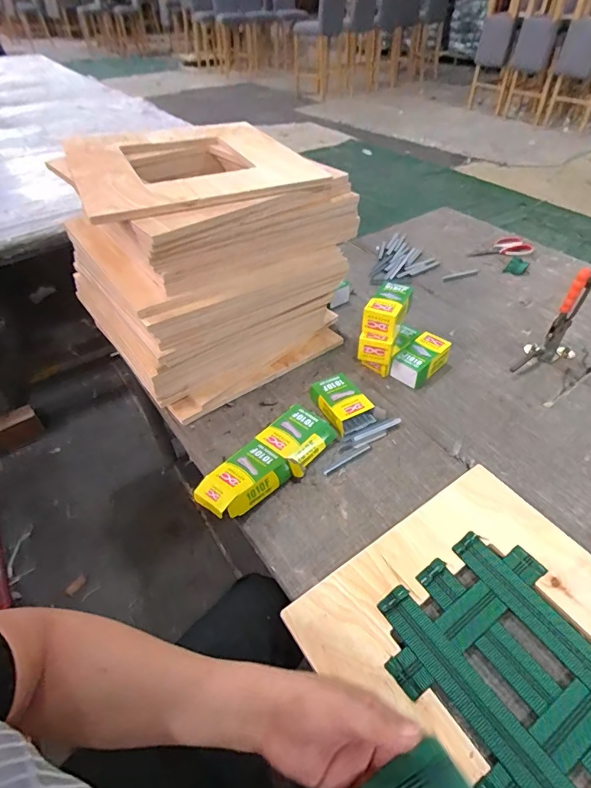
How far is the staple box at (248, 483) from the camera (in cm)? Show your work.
Opposite edges: (206, 509), (277, 455)
True size: about 14.6 cm
Size in pixels = sqrt((277 - 206)^2 + (509 - 455)^2) = 89 px
Focal length: about 440 px
Distance = focal length * true size / size in pixels = 440 * 14.6 / 89 = 72.2 cm
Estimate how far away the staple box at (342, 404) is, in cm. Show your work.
Opposite edges: (310, 387), (347, 430)
True size: about 10.7 cm
Size in pixels = sqrt((347 - 310)^2 + (430 - 387)^2) = 57 px
Distance = focal length * true size / size in pixels = 440 * 10.7 / 57 = 82.6 cm
